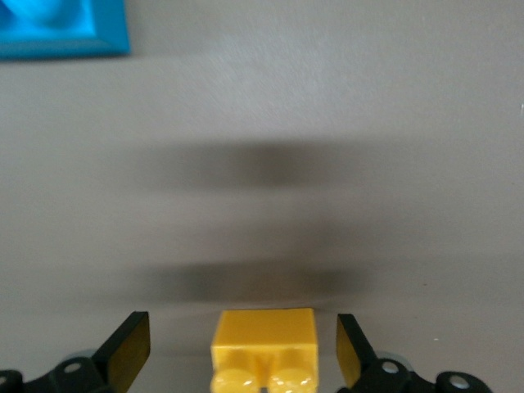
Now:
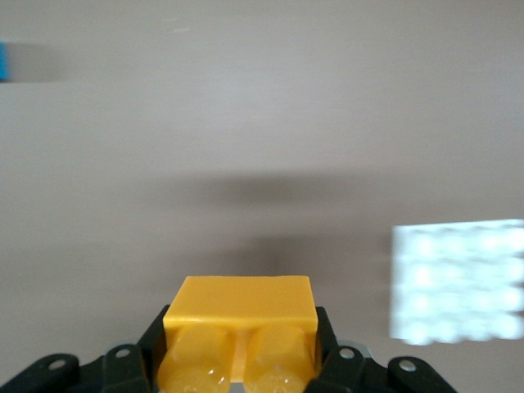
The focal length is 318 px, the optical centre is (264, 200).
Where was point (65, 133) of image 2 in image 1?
[208, 134]
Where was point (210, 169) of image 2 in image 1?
[424, 188]
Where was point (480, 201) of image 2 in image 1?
out of view
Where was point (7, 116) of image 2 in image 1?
[124, 108]
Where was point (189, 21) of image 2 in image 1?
out of view
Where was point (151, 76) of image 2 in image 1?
[350, 42]
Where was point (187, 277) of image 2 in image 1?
moved
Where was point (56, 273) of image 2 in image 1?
[182, 332]
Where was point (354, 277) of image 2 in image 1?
out of view
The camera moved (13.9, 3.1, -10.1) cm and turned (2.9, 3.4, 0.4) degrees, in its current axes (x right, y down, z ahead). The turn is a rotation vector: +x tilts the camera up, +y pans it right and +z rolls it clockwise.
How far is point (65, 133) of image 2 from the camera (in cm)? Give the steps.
In image 1: (208, 134)
Lens distortion: small
Without the rotation = (208, 134) rotated by (-2.9, -3.4, -0.4) degrees = (189, 150)
Parallax in x = 189 − 65 = 124 px
Pixels from centre = 189 − 264 = -75 px
Depth = (focal length × move right − pixels from centre × move ahead) ÷ parallax = (318 × 13.9 − (-75) × (-10.1)) ÷ 124 = (4420.2 − 757.5) ÷ 124 = 3662.7 ÷ 124 = 29.5 cm
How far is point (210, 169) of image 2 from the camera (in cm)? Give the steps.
In image 1: (424, 188)
Lens distortion: small
Without the rotation = (424, 188) rotated by (-2.9, -3.4, -0.4) degrees = (401, 203)
Parallax in x = 401 − 210 = 191 px
Pixels from centre = 401 − 264 = 137 px
Depth = (focal length × move right − pixels from centre × move ahead) ÷ parallax = (318 × 13.9 − 137 × (-10.1)) ÷ 191 = (4420.2 − (-1383.7)) ÷ 191 = 5803.9 ÷ 191 = 30.4 cm
